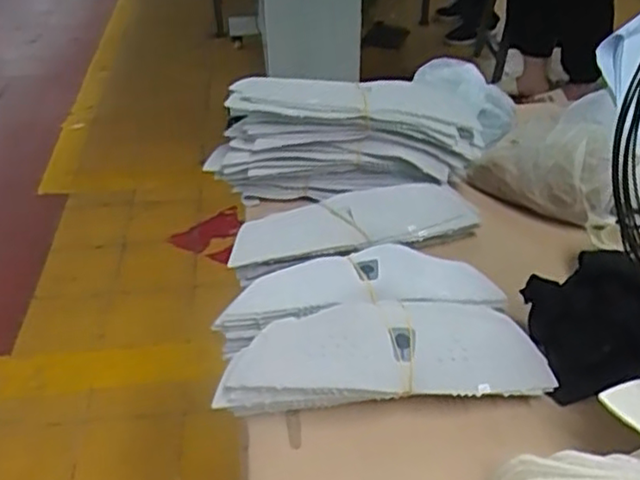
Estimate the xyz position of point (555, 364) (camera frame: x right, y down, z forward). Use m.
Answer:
(0.161, 0.085, 0.462)

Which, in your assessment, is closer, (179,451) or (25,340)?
(179,451)

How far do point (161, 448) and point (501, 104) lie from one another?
94.9cm

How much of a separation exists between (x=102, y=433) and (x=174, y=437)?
139 millimetres

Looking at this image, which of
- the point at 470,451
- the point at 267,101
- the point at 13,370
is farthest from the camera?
the point at 13,370

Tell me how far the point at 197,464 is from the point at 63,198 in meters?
1.00

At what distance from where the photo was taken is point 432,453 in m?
0.42

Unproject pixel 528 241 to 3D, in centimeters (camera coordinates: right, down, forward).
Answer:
(18.6, 0.1, 60.4)

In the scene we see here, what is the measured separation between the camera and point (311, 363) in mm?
429

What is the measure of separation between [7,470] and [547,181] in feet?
3.74

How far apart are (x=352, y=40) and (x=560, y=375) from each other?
2085mm

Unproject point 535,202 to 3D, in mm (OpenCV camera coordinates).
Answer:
(197, -34, 620)

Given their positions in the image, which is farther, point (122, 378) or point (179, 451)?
point (122, 378)

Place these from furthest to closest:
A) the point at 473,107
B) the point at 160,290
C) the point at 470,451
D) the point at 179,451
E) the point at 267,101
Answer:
the point at 160,290 > the point at 179,451 > the point at 473,107 > the point at 267,101 > the point at 470,451

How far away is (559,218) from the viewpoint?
616mm

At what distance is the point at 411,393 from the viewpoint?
1.429ft

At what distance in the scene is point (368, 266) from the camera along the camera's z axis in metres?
0.50

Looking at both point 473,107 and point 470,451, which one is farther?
point 473,107

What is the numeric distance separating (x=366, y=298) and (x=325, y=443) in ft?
0.34

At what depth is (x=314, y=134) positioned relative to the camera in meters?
0.60

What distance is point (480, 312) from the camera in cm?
47.5

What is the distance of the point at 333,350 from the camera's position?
1.423ft

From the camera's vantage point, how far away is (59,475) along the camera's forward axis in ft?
4.18
